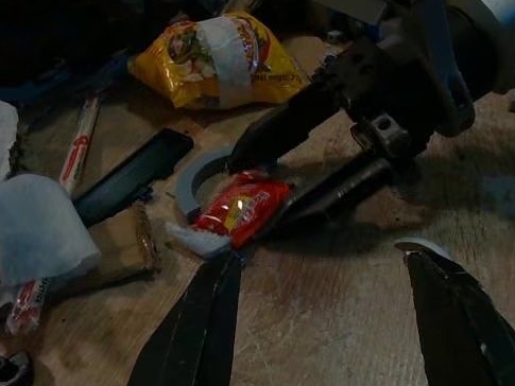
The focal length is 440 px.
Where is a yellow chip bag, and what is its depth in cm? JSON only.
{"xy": [219, 55], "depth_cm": 28.7}
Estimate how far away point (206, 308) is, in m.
0.081
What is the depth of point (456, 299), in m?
0.084
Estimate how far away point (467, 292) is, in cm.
8.6
